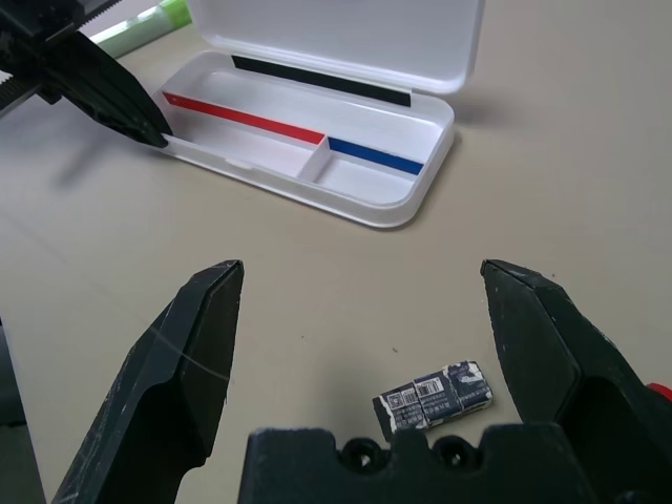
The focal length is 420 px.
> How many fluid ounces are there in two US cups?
Two US cups equal 16 US fluid ounces.
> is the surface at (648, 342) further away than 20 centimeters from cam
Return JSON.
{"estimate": false}
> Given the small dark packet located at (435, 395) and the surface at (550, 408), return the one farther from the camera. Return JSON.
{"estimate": "small dark packet located at (435, 395)"}
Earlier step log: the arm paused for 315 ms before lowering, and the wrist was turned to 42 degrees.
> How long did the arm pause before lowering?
315 ms
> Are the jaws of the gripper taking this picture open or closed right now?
The gripper is open, with its two dark jaws spread wide apart.
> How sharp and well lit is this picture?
Fairly clear, with soft, slightly dim lighting.
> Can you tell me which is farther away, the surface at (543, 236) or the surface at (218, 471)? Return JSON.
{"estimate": "surface at (543, 236)"}
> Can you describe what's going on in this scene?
A wide-open dark gripper is above a beige tabletop, with a small dark item bearing a printed label lying near its jaws. Further back is an open white plastic case with black, red and blue strips inside, and another black gripper-like tool touches its left end. Part of a green and whitish object shows behind the case.
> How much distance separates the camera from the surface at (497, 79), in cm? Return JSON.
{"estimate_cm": 25.1}
